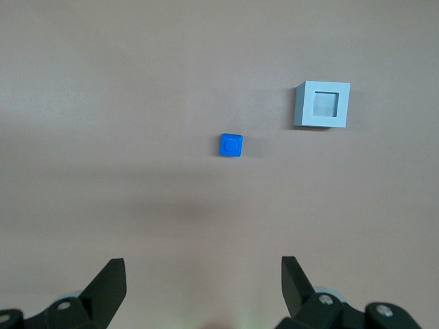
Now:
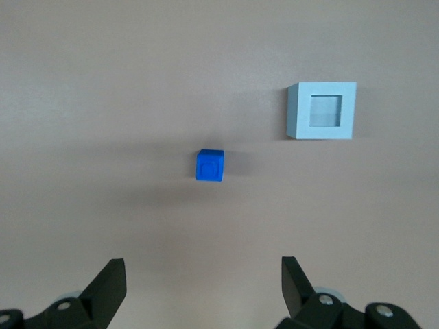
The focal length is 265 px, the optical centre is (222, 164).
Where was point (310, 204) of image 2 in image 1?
[310, 184]
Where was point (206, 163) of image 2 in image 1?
[229, 140]
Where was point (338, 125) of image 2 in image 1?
[335, 116]
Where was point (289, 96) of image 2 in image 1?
[297, 92]
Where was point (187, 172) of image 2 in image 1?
[211, 150]
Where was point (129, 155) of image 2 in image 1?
[164, 135]
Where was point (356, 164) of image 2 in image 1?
[349, 152]
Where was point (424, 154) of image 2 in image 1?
[404, 147]
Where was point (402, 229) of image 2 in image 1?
[386, 209]
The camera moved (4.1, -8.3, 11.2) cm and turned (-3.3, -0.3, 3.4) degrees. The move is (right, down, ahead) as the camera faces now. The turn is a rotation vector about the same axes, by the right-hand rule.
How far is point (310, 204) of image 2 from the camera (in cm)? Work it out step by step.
Same point in image 1: (310, 184)
Lens distortion: small
Corrected for the turn = (310, 184) rotated by (3.3, 0.3, -3.4) degrees = (312, 163)
Parallax in y = 163 − 204 = -41 px
Pixels from centre = 163 − 164 = -1 px
Depth = (focal length × move down − pixels from centre × move ahead) ÷ parallax = (265 × (-8.3) − (-1) × 11.2) ÷ (-41) = (-2199.5 − (-11.2)) ÷ (-41) = -2188.3 ÷ (-41) = 53.4 cm
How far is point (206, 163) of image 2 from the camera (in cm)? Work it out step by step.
Same point in image 1: (229, 140)
Lens distortion: small
Corrected for the turn = (229, 140) rotated by (3.3, 0.3, -3.4) degrees = (229, 124)
Parallax in y = 124 − 163 = -39 px
Pixels from centre = 124 − 164 = -40 px
Depth = (focal length × move down − pixels from centre × move ahead) ÷ parallax = (265 × (-8.3) − (-40) × 11.2) ÷ (-39) = (-2199.5 − (-448)) ÷ (-39) = -1751.5 ÷ (-39) = 44.9 cm
